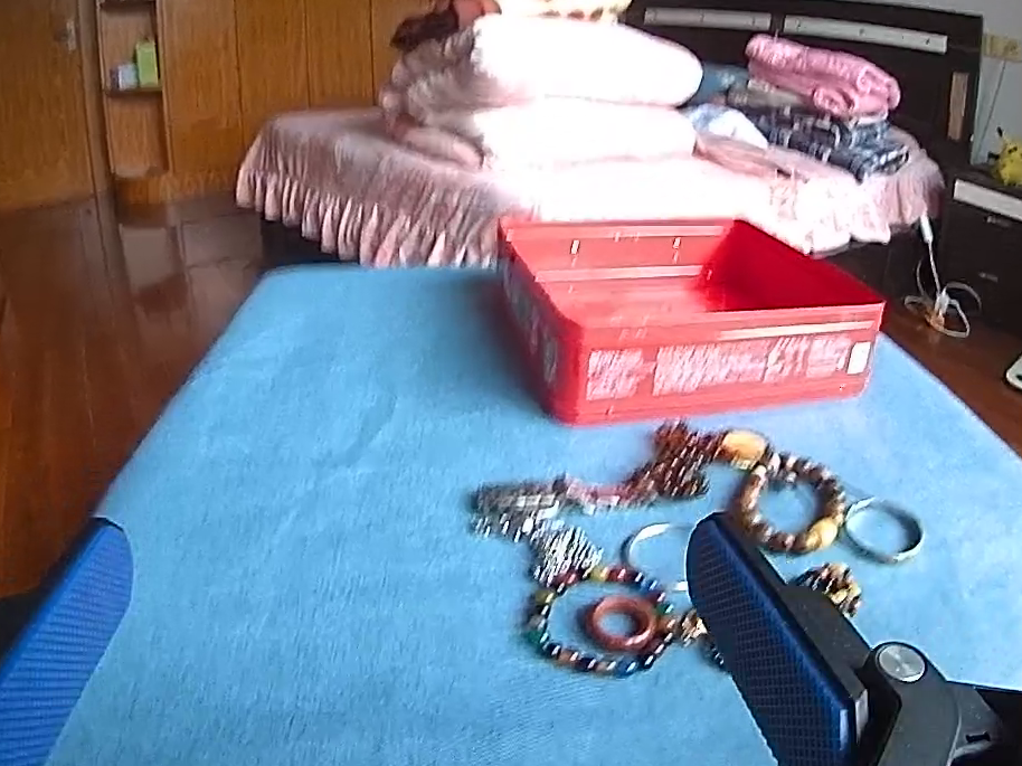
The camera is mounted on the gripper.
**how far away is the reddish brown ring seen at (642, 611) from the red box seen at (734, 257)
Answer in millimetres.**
441 mm

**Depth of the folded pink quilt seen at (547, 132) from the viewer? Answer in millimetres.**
1365 mm

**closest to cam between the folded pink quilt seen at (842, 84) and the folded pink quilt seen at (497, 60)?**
the folded pink quilt seen at (497, 60)

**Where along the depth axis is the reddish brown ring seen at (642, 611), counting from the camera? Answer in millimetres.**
263 mm

